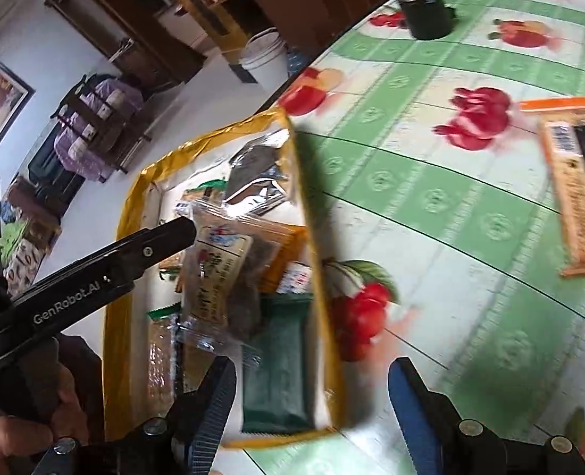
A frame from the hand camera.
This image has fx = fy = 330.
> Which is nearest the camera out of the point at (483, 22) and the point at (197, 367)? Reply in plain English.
Looking at the point at (483, 22) and the point at (197, 367), what sits nearer the lens is the point at (197, 367).
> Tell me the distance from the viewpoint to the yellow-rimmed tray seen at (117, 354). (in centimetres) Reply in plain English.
The distance from the camera to the yellow-rimmed tray seen at (117, 354) is 23.9 centimetres.
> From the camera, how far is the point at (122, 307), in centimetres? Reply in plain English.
The z-distance from the camera to the point at (122, 307) is 26.8 centimetres.
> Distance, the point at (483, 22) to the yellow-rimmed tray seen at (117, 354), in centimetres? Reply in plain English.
The distance of the point at (483, 22) from the yellow-rimmed tray seen at (117, 354) is about 55.2 centimetres.
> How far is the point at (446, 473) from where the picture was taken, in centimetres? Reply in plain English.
In this image, the depth of the point at (446, 473) is roughly 5.5 centimetres.
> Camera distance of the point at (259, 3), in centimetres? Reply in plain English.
The point at (259, 3) has a depth from the camera of 138.6 centimetres.
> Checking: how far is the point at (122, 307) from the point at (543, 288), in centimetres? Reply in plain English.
A straight line from the point at (122, 307) to the point at (543, 288) would be 33.1 centimetres long.
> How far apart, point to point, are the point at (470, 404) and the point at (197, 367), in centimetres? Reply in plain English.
The real-world distance between the point at (470, 404) and the point at (197, 367) is approximately 18.3 centimetres.
